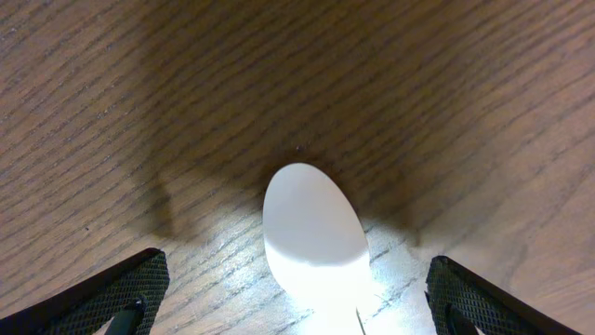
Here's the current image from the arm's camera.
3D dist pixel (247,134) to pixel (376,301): 7.7 cm
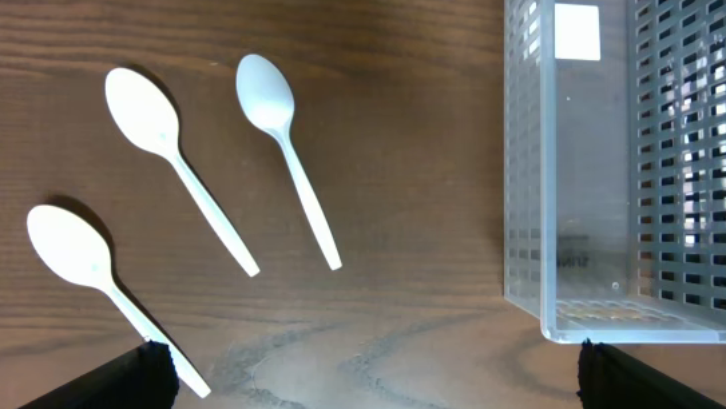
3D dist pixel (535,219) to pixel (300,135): 17.2 cm
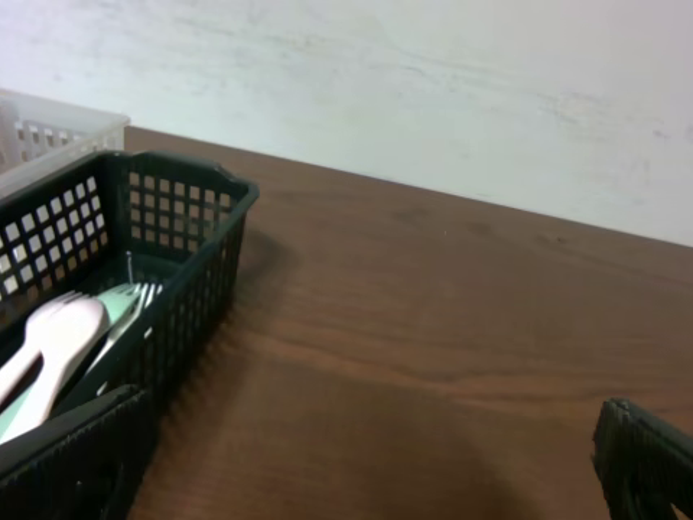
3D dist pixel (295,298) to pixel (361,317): 5.6 cm
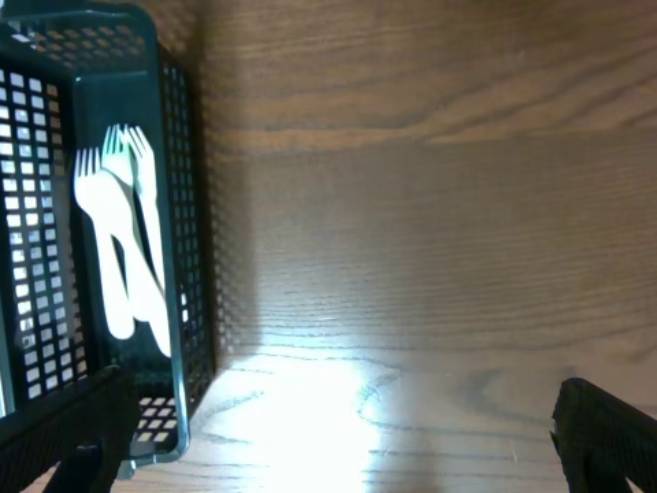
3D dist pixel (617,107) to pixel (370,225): 20.1 cm
